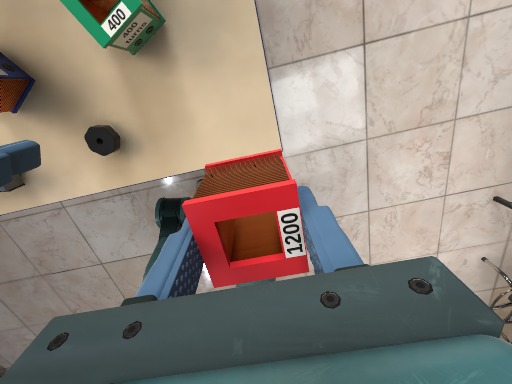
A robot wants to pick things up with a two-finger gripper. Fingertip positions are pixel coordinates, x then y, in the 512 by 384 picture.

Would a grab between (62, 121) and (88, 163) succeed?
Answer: No

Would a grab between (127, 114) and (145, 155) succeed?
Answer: No

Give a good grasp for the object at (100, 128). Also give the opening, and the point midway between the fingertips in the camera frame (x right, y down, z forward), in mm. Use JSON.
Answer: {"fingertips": [[93, 117], [118, 158]], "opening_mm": 60, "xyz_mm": [-204, -73, 315]}

